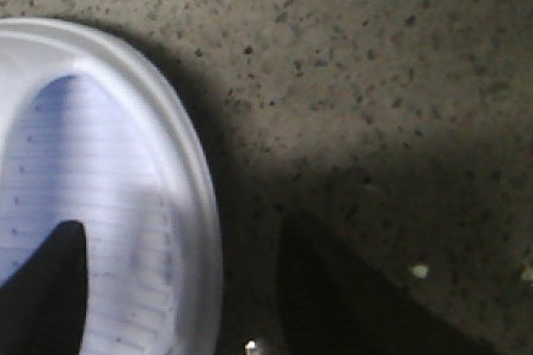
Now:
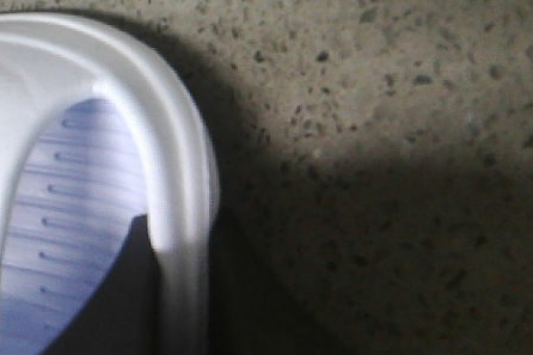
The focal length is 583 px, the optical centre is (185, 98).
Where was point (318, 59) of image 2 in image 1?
[245, 52]
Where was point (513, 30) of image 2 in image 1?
[382, 24]
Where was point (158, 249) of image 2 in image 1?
moved
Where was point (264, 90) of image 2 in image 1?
[203, 78]
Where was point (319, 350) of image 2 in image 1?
on the gripper
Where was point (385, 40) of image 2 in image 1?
[294, 35]
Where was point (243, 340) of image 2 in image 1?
on the gripper
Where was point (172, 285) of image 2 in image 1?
on the gripper
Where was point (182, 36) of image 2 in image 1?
[134, 38]
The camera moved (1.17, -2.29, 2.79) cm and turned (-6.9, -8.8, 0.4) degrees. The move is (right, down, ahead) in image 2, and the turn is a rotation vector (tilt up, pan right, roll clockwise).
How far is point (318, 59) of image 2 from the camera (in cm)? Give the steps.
Match in image 1: (245, 52)
Lens distortion: small
Corrected for the turn = (245, 52) rotated by (6.9, 8.8, -0.4) degrees = (339, -23)
Disparity in y = -23 - 59 = -82 px
Pixels from centre = -23 - 98 = -121 px
Depth = (focal length × move down - pixels from centre × move ahead) / disparity = (583 × (-2.29) - (-121) × 2.79) / (-82) = (-1335.07 - (-337.59)) / (-82) = -997.48 / (-82) = 12.2 cm
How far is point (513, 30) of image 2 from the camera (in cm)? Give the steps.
Match in image 1: (382, 24)
Lens distortion: small
Corrected for the turn = (382, 24) rotated by (6.9, 8.8, -0.4) degrees = (494, -59)
Disparity in y = -59 - 30 = -89 px
Pixels from centre = -59 - 98 = -157 px
Depth = (focal length × move down - pixels from centre × move ahead) / disparity = (583 × (-2.29) - (-157) × 2.79) / (-89) = (-1335.07 - (-438.03)) / (-89) = -897.04 / (-89) = 10.1 cm
